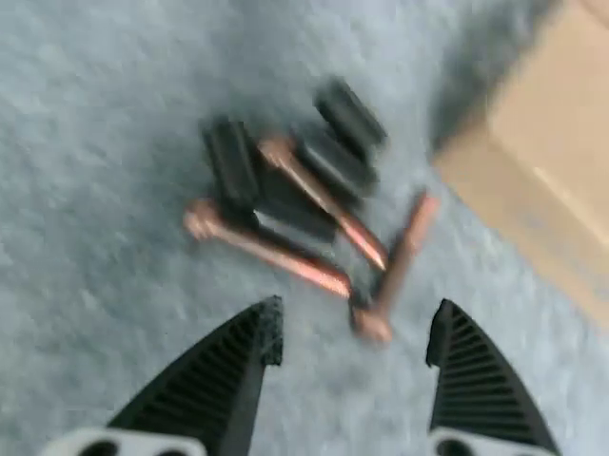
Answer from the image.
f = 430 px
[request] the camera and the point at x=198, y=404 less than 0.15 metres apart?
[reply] yes
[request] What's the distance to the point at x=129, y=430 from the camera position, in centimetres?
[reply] 7.5 centimetres
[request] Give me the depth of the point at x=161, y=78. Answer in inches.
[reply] 7.5 inches
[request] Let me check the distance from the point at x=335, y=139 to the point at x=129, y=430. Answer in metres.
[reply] 0.153 metres
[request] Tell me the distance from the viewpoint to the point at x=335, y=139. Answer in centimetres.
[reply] 20.0 centimetres
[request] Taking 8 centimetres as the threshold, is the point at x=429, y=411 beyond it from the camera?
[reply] yes
